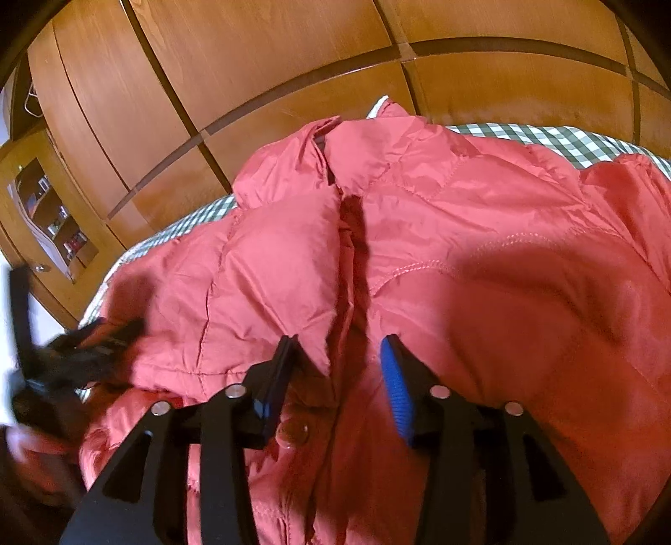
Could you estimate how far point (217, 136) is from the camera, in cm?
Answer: 38.3 centimeters.
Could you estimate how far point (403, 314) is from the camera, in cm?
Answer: 11.2 centimeters.
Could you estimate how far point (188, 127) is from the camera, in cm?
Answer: 36.3 centimeters.
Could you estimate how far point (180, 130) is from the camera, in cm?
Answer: 36.6 centimeters.
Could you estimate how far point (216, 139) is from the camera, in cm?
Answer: 38.8 centimeters.
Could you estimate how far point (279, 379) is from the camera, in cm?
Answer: 8.1 centimeters.
